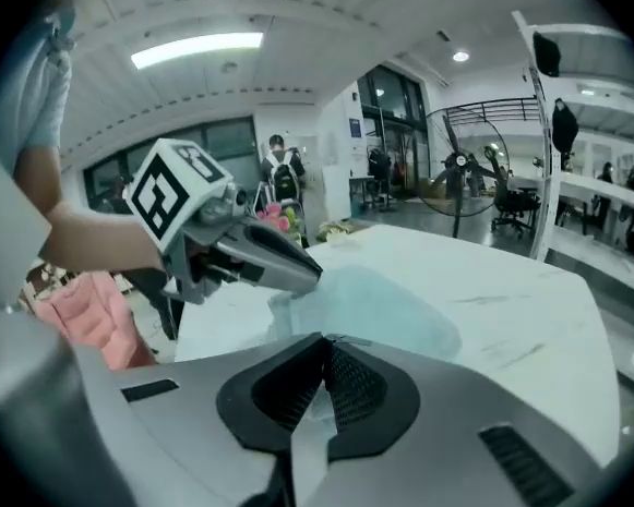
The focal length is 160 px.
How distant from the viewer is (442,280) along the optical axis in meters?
0.26

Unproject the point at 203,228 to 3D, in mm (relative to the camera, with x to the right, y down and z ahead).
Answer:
(-92, -20, 119)

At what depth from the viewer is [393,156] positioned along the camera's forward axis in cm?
385.3

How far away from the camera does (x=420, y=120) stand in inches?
152.39

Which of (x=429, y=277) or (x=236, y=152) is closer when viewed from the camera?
(x=429, y=277)

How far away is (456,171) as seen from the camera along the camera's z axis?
0.85 m

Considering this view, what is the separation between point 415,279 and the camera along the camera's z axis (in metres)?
0.28

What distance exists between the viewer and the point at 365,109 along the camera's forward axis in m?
3.20

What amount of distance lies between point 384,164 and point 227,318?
13.412 feet

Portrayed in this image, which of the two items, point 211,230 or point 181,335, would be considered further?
point 181,335

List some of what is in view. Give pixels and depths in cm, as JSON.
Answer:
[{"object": "towel", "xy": [378, 305], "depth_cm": 23.0}]

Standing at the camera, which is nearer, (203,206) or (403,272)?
(203,206)

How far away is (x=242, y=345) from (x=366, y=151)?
4153 millimetres

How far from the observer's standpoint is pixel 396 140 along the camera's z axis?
12.489 ft

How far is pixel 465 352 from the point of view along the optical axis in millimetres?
128

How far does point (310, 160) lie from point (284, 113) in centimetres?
110.7

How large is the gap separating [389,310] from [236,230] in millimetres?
218

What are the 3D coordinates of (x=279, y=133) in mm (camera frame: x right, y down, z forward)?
(-675, -2128, 2527)
